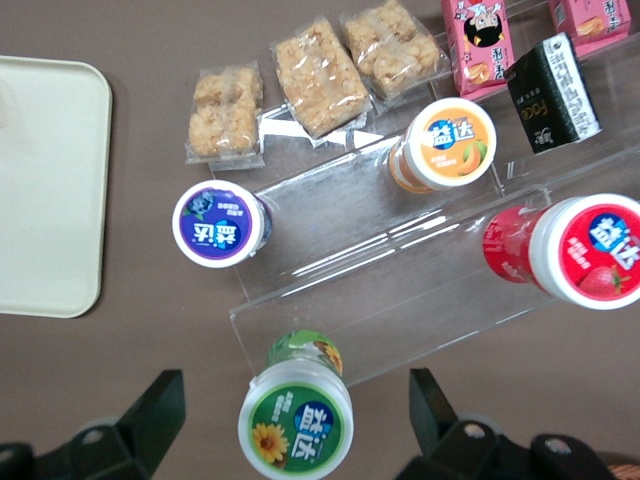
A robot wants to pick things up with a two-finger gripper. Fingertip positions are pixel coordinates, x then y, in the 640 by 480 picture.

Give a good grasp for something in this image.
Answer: [[225, 279], [231, 169]]

